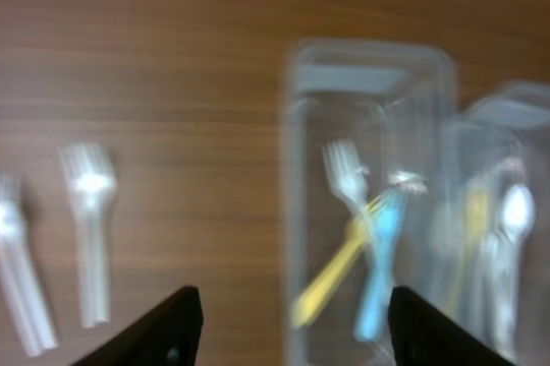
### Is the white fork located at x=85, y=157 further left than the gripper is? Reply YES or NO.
YES.

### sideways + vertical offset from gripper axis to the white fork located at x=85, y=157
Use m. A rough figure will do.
The sideways and vertical offset from the gripper's axis to the white fork located at x=85, y=157 is 0.20 m to the left and 0.04 m down.

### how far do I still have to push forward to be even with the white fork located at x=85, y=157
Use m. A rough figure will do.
The remaining forward travel before the fingers are even with the white fork located at x=85, y=157 is 0.21 m.

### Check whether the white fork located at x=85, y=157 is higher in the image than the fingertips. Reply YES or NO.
YES.

